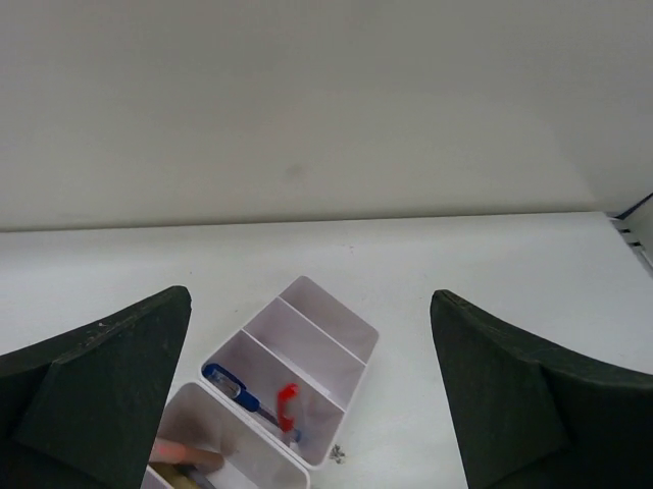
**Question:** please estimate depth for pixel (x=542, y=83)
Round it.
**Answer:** The camera sees pixel (x=542, y=83) at a depth of 40 centimeters.

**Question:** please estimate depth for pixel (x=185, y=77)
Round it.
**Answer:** The camera sees pixel (x=185, y=77) at a depth of 29 centimeters.

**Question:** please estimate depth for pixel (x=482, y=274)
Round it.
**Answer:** The camera sees pixel (x=482, y=274) at a depth of 54 centimeters.

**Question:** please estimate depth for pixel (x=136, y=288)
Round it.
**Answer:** The camera sees pixel (x=136, y=288) at a depth of 39 centimeters.

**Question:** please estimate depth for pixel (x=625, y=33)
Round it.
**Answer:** The camera sees pixel (x=625, y=33) at a depth of 37 centimeters.

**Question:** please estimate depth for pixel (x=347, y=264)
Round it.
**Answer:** The camera sees pixel (x=347, y=264) at a depth of 48 centimeters.

